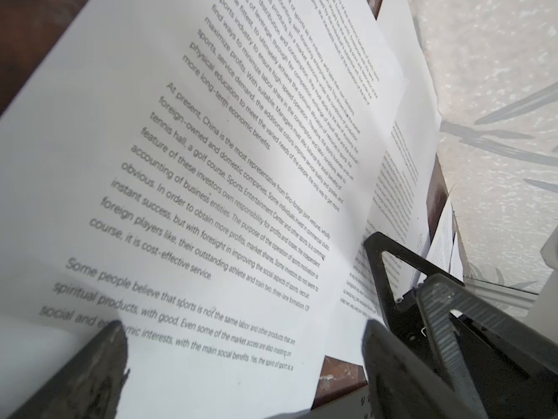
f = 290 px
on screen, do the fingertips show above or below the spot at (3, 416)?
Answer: above
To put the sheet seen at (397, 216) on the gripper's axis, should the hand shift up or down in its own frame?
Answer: down
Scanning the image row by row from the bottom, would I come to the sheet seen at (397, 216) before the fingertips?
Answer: no
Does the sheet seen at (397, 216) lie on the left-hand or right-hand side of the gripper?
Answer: right
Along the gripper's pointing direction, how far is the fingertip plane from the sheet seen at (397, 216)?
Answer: roughly 17.8 cm
